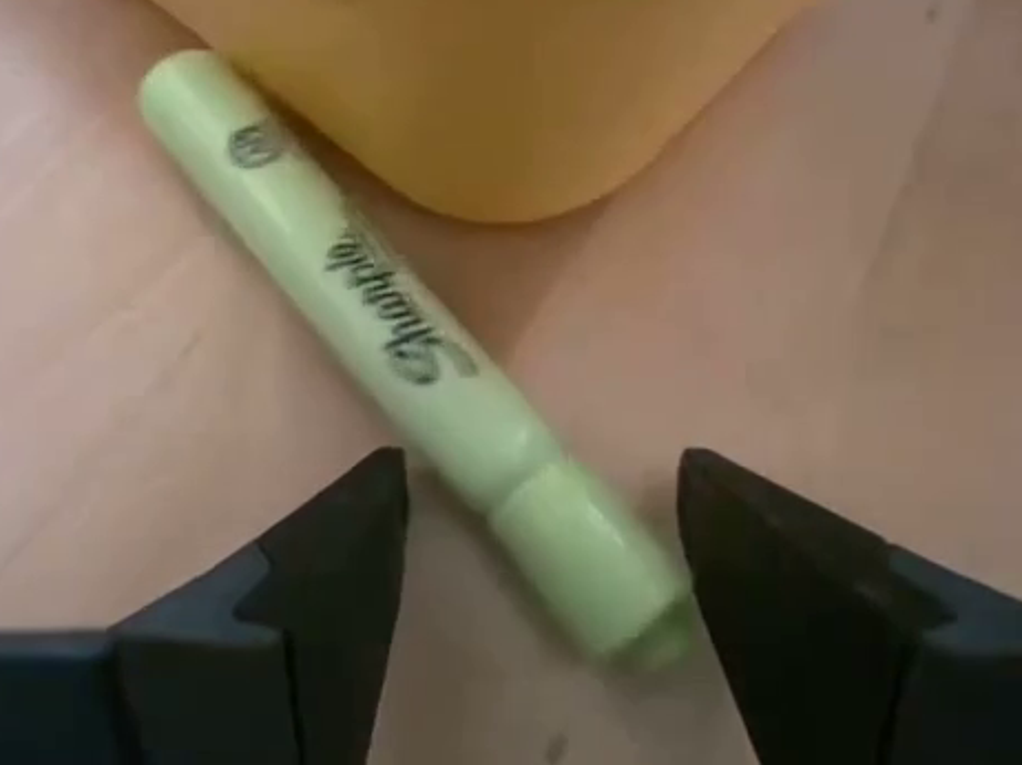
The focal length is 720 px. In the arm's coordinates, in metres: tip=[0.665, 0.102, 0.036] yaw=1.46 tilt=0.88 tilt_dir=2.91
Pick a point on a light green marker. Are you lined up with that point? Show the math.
Light green marker: at (399, 348)
Spot straight below the gripper: (533, 493)
Gap right in the image ~ -0.022 m
Gap up in the image ~ 0.016 m
Image right, in the arm's axes = (cos(yaw), sin(yaw)) = (cos(1.46), sin(1.46)) = (0.111, 0.994)
Image up, in the arm's axes = (-sin(yaw), cos(yaw)) = (-0.994, 0.111)
Move = gap right * image right + gap up * image up = -0.022 * (0.111, 0.994) + 0.016 * (-0.994, 0.111) = (-0.018, -0.020) m
Target = tip + move = (0.665, 0.102) + (-0.018, -0.020) = (0.647, 0.082) m
Length of the move = sqrt((-0.018)**2 + (-0.020)**2) = 0.027 m
Lined up (within 0.02 m)? 0.027 >= 0.02, so no
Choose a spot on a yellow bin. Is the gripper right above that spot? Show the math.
Yellow bin: at (485, 63)
Spot straight below the gripper: (533, 493)
Gap right in the image ~ -0.015 m
Gap up in the image ~ 0.038 m
Image right, in the arm's axes = (cos(yaw), sin(yaw)) = (cos(1.46), sin(1.46)) = (0.111, 0.994)
Image up, in the arm's axes = (-sin(yaw), cos(yaw)) = (-0.994, 0.111)
Move = gap right * image right + gap up * image up = -0.015 * (0.111, 0.994) + 0.038 * (-0.994, 0.111) = (-0.039, -0.011) m
Target = tip + move = (0.665, 0.102) + (-0.039, -0.011) = (0.626, 0.091) m
Length of the move = sqrt((-0.039)**2 + (-0.011)**2) = 0.041 m
Lined up (within 0.02 m)? 0.041 >= 0.02, so no
